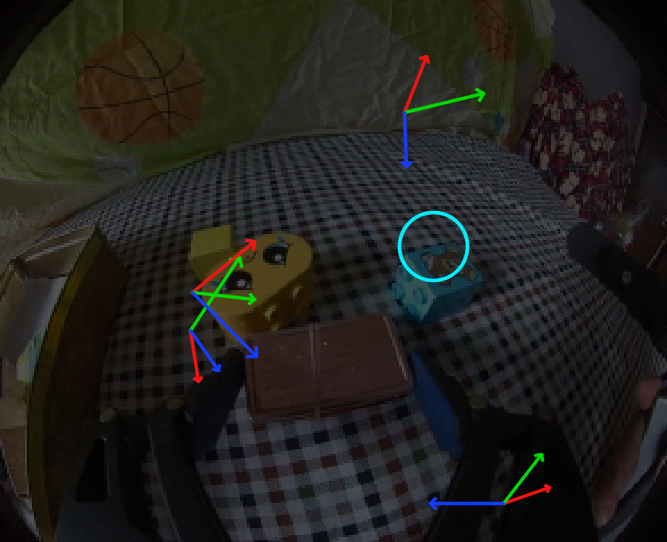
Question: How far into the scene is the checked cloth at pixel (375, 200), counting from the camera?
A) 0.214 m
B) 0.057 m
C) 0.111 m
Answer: A)

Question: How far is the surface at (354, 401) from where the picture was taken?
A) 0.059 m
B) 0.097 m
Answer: B)

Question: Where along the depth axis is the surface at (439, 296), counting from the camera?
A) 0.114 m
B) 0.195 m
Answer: A)

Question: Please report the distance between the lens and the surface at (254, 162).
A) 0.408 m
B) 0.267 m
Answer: B)

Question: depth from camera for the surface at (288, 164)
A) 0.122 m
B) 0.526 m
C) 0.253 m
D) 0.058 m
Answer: C)

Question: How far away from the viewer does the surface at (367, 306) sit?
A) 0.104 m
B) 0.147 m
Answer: B)

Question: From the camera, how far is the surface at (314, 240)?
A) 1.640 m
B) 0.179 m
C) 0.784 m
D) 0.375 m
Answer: B)

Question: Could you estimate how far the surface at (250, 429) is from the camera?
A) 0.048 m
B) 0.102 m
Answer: B)

